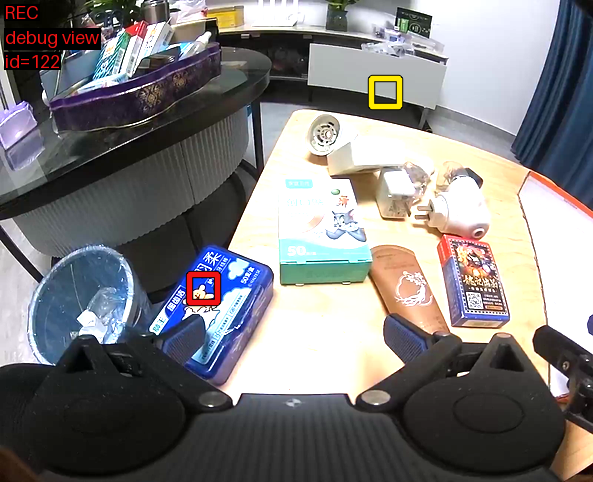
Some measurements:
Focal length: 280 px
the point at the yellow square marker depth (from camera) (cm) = 105
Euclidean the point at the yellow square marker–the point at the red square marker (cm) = 124
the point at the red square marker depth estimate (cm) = 18
